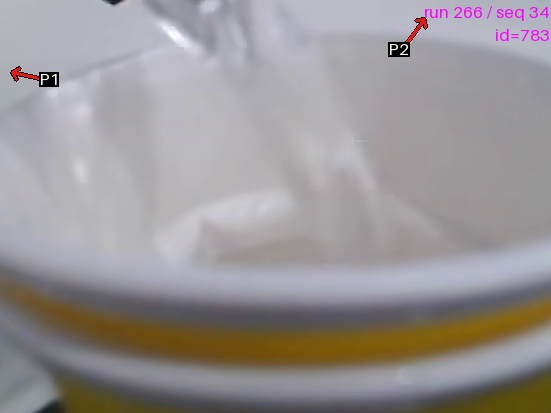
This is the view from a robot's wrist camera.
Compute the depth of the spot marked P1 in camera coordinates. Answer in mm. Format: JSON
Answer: {"value_mm": 428}
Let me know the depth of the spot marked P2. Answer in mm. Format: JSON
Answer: {"value_mm": 445}
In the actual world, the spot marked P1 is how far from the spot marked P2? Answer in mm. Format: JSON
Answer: {"value_mm": 281}
